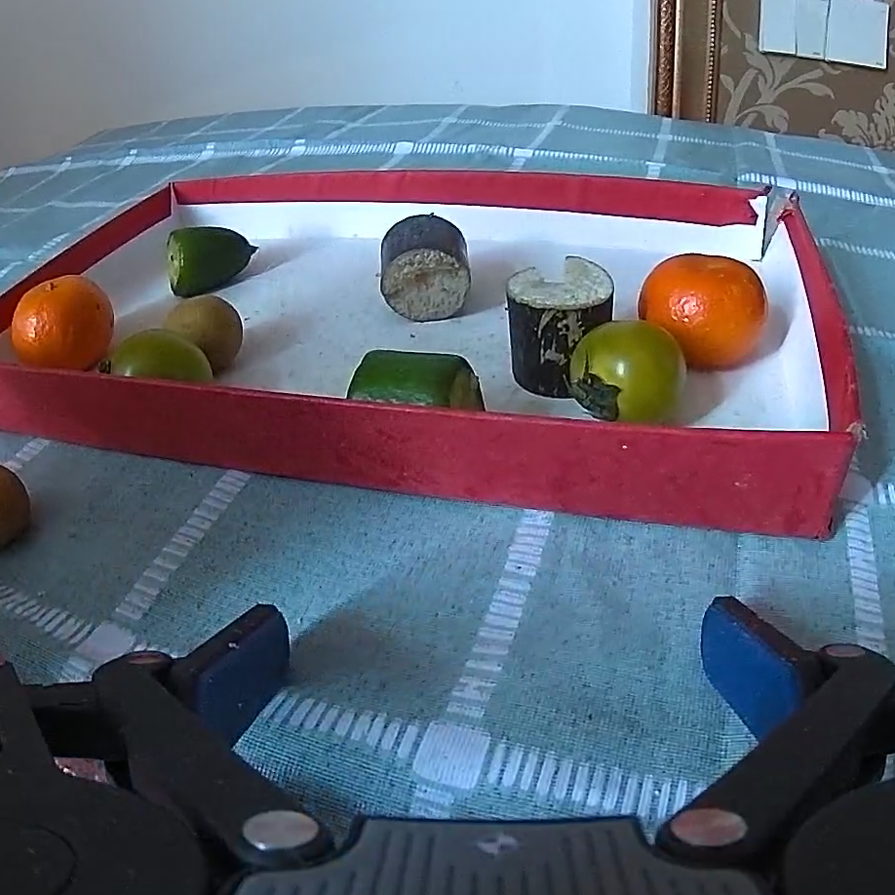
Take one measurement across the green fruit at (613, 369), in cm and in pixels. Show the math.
True size: about 3.4 cm
Endpoints: (570, 366), (685, 375)
Apparent size = sqrt((685 - 570)^2 + (375 - 366)^2) = 115 px
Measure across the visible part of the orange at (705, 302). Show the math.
True size: about 4.3 cm
Endpoints: (664, 261), (754, 350)
Apparent size = sqrt((754 - 664)^2 + (350 - 261)^2) = 127 px
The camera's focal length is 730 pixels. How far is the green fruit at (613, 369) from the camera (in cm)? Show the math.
Distance = focal length * true size / apparent size = 730 * 3.4 / 115 = 21.6 cm
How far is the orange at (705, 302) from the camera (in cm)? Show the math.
Distance = focal length * true size / apparent size = 730 * 4.3 / 127 = 24.7 cm
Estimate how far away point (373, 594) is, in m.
0.17
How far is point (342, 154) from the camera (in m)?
0.50
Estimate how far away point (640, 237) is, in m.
0.32
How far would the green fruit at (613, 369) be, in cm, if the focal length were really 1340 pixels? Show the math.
Distance = focal length * true size / apparent size = 1340 * 3.4 / 115 = 39.6 cm
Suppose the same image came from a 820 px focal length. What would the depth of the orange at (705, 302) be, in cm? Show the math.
Distance = focal length * true size / apparent size = 820 * 4.3 / 127 = 27.8 cm
